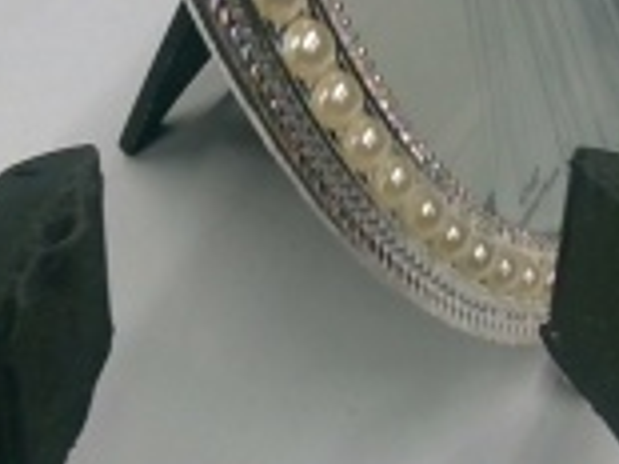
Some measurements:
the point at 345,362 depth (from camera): 0.18 m
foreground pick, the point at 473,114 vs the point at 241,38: the point at 241,38
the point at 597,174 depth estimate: 0.10 m
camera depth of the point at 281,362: 0.18 m
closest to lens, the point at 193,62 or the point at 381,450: the point at 381,450
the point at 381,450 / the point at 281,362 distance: 0.03 m
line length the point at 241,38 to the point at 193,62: 0.11 m
